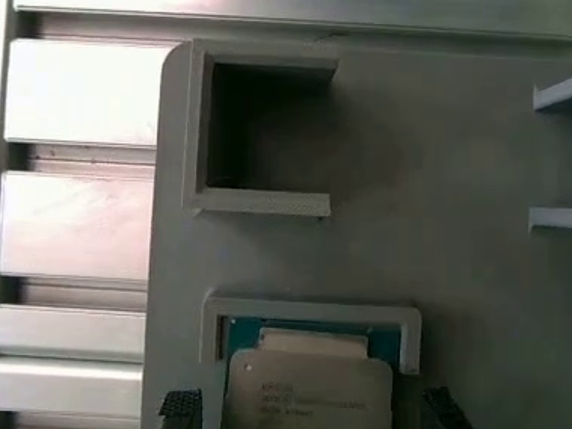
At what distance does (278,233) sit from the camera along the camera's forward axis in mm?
171

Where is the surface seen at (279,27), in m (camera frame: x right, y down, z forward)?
(-0.002, -0.056, 0.177)

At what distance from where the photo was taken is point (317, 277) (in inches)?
6.76

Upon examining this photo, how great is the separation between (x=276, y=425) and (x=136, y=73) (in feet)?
0.35

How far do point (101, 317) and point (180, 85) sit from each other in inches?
2.85

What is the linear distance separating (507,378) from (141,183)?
0.12 metres

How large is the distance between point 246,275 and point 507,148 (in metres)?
0.08

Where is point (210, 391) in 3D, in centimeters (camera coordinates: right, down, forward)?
(-2.0, 4.6, 15.9)

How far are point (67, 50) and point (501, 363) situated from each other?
0.514ft

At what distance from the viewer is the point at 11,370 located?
0.587ft

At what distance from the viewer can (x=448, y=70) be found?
171mm

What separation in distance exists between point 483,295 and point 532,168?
0.04 m

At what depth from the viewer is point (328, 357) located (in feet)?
0.52

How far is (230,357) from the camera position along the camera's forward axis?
0.16 m

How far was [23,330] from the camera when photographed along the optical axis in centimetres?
17.9

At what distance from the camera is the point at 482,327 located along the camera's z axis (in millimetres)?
173

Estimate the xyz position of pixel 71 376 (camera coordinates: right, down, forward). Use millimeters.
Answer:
(-64, 48, 179)

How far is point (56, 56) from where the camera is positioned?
0.18 m
